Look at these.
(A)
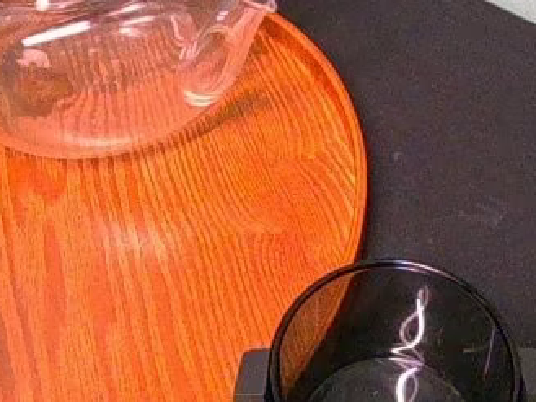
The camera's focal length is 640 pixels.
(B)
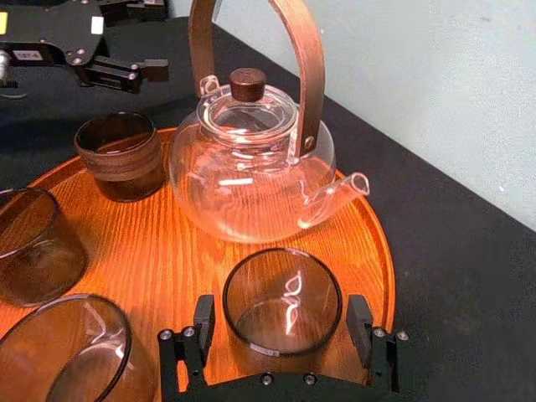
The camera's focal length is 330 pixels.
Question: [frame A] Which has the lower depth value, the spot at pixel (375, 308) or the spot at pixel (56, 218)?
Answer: the spot at pixel (375, 308)

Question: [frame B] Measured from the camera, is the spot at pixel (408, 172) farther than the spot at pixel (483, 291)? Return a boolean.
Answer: true

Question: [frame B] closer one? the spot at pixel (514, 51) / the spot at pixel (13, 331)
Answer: the spot at pixel (13, 331)

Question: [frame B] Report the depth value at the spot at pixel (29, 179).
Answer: approximately 342 millimetres

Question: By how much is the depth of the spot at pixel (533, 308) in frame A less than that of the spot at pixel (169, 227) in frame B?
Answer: 61 millimetres

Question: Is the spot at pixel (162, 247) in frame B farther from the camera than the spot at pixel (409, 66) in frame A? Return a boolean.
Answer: false

